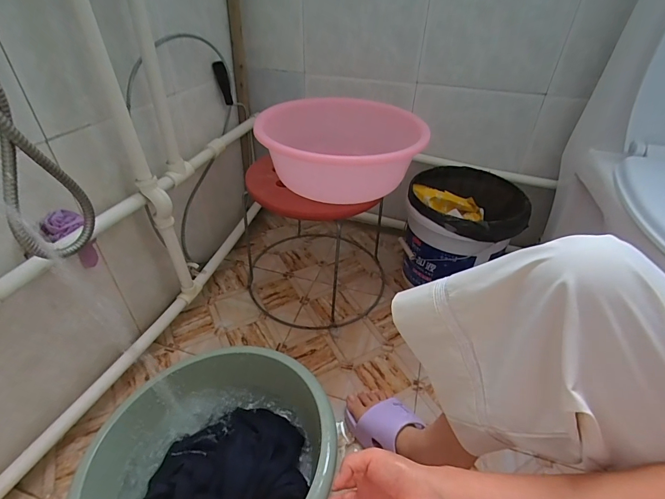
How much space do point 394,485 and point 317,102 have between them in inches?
27.77

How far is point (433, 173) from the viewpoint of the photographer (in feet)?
2.943

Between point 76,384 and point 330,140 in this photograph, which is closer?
point 76,384

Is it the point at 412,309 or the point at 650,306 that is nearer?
the point at 650,306

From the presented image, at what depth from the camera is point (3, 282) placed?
45.3 centimetres

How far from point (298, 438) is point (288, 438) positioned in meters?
0.016

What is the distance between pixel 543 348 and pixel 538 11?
0.771 meters

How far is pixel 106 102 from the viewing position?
0.562m

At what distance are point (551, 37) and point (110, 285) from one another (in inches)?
42.43

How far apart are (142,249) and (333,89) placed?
621 millimetres

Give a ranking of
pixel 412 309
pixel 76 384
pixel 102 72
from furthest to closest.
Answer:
pixel 76 384, pixel 102 72, pixel 412 309

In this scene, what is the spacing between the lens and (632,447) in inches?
11.28

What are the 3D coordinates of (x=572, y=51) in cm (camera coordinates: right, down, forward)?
(53.8, -44.5, 79.3)

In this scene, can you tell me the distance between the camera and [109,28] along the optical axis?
22.47 inches

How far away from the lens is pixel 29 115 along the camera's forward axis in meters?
0.485

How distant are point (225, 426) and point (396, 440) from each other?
0.280 meters

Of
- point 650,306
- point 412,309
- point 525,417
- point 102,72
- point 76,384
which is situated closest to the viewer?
point 650,306

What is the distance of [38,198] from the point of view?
52.4cm

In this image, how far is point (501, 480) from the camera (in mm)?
329

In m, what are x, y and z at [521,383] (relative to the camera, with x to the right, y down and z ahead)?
(0.187, 0.132, 0.349)

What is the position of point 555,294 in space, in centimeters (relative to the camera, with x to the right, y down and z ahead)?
(19.1, 3.9, 30.1)

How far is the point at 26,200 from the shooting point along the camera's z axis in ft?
1.674

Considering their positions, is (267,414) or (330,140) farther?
(330,140)
